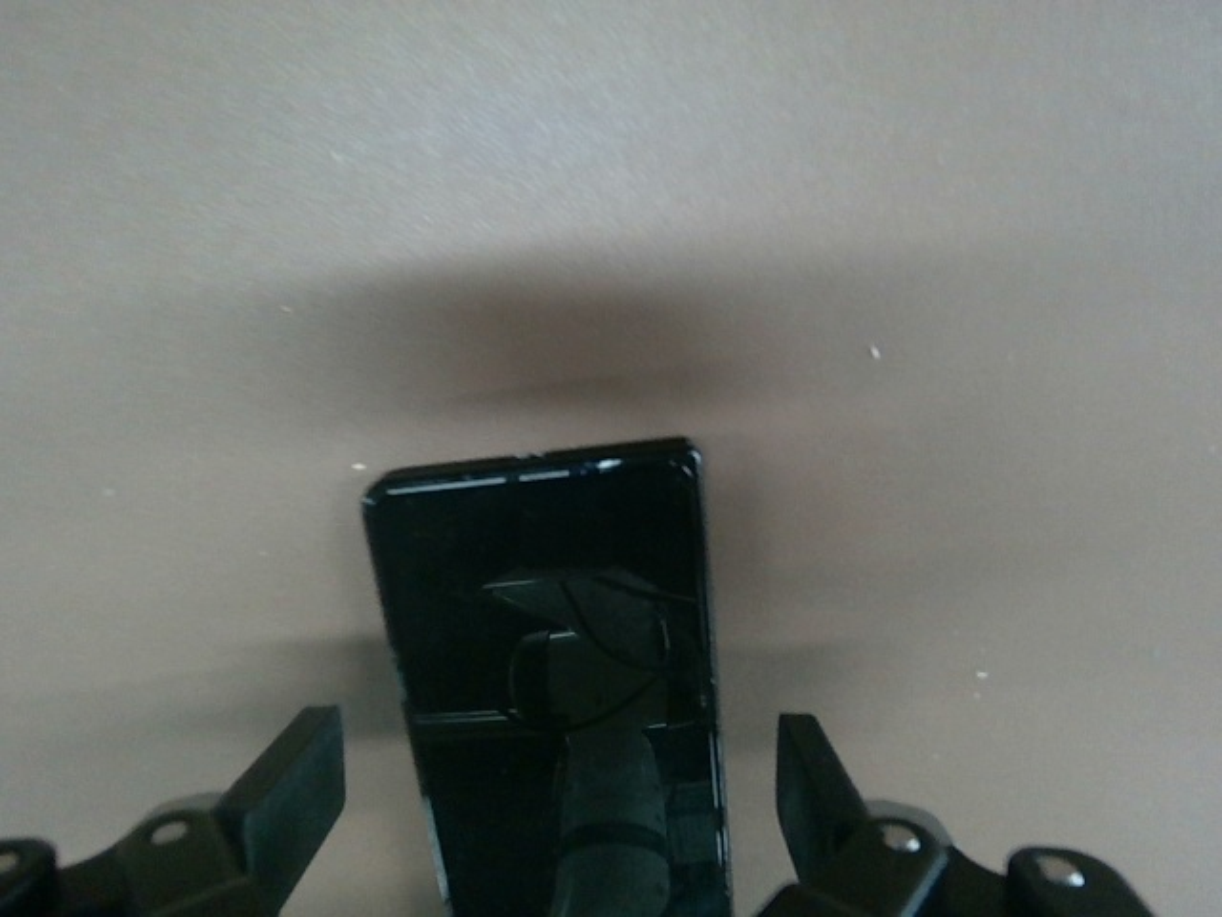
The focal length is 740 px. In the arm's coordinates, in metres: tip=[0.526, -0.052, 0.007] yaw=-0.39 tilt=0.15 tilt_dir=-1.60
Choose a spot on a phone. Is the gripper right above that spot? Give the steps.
Phone: at (543, 614)
Where the gripper would land: (567, 723)
Error right in the image ≈ -0.004 m
Error up in the image ≈ 0.026 m
Image right, in the arm's axes = (cos(yaw), sin(yaw)) = (cos(-0.39), sin(-0.39)) = (0.925, -0.380)
Image up, in the arm's axes = (-sin(yaw), cos(yaw)) = (0.380, 0.925)
Move = error right × image right + error up × image up = -0.004 × (0.925, -0.380) + 0.026 × (0.380, 0.925) = (0.006, 0.026) m
New position = tip + move = (0.526, -0.052) + (0.006, 0.026) = (0.532, -0.026) m
Length of the move = √(0.006² + 0.026²) = 0.027 m
Lined up (within 0.02 m)? 0.027 ≥ 0.02, so no
